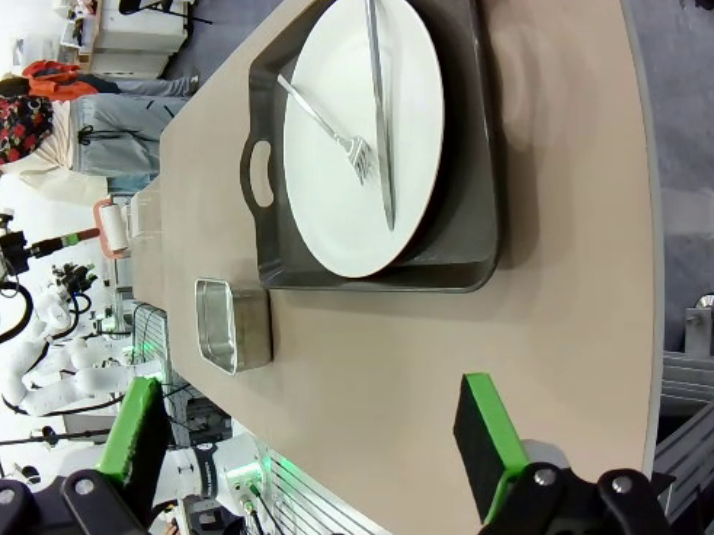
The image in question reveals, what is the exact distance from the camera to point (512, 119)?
0.333m

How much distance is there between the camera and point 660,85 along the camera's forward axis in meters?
1.008

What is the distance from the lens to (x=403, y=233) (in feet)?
1.348

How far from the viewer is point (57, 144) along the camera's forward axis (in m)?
1.702

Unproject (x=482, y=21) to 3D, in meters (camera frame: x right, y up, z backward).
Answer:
(0.092, 0.176, -0.343)

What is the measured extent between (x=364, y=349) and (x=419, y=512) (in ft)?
0.537

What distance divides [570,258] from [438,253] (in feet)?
0.395

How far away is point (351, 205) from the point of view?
0.483 m

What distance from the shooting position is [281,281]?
24.04 inches

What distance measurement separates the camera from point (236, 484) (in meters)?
1.082

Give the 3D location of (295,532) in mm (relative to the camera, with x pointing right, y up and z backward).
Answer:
(-123, -569, -1027)

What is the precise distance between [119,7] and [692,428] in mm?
3848

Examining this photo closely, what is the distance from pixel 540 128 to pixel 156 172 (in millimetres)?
1931

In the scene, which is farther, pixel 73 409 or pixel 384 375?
pixel 73 409

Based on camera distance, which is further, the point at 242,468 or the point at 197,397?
the point at 197,397

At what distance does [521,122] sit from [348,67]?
0.205 metres

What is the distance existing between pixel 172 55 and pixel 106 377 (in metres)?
3.392

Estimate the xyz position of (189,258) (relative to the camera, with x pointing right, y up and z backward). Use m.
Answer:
(-0.335, 0.018, -1.023)

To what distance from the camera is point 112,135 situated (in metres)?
1.735

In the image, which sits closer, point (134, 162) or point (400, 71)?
point (400, 71)

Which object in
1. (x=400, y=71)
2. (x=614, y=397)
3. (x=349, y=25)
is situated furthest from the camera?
(x=349, y=25)

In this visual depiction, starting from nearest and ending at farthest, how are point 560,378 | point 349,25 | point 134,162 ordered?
1. point 560,378
2. point 349,25
3. point 134,162

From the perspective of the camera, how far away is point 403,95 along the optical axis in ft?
1.320
